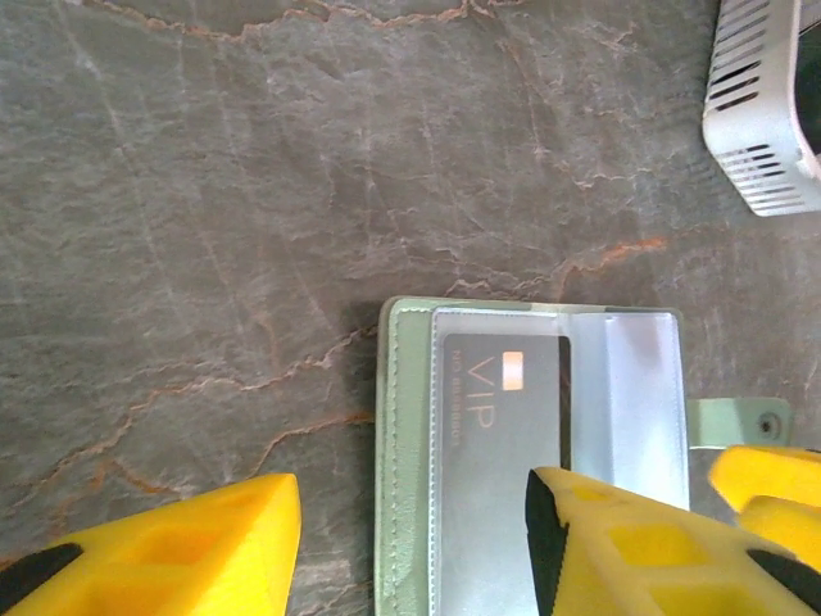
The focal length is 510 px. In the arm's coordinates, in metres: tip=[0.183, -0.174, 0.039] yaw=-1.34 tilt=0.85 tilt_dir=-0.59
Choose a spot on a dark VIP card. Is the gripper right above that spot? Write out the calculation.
Dark VIP card: pixel (503, 384)
Where the gripper would land: (325, 468)
Gap right in the picture ≈ 0.050 m
Gap up in the picture ≈ 0.017 m
Picture right, in the arm's axes = (cos(yaw), sin(yaw)) = (cos(-1.34), sin(-1.34)) = (0.229, -0.973)
Picture up, in the arm's axes = (-sin(yaw), cos(yaw)) = (0.973, 0.229)
Move = gap right × picture right + gap up × picture up = 0.050 × (0.229, -0.973) + 0.017 × (0.973, 0.229) = (0.028, -0.045) m
Target = tip + move = (0.183, -0.174) + (0.028, -0.045) = (0.211, -0.219) m
Distance to move = √(0.028² + (-0.045)²) = 0.053 m
Lined up (within 0.02 m)? 0.053 ≥ 0.02, so no
